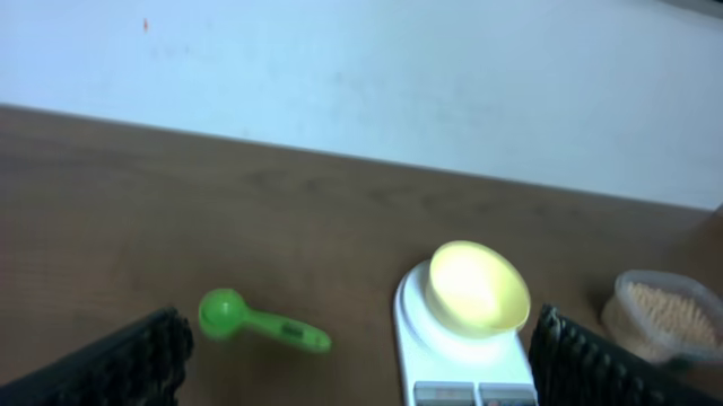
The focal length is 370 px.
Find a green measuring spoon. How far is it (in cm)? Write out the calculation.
Location: (227, 315)
Endpoints: (198, 311), (311, 326)
Apparent size = √((311 - 198)² + (326 - 311)²) = 114 px
Physical size ≈ 11.9 cm
Depth = focal length × physical size / apparent size = 370 × 11.9 / 114 = 38.6 cm
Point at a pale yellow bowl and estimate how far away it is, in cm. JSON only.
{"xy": [476, 294], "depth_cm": 45.4}
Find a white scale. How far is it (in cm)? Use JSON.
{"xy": [463, 371], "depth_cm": 39.4}
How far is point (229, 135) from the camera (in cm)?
63.6
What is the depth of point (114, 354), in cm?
7.0
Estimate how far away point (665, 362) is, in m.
0.480
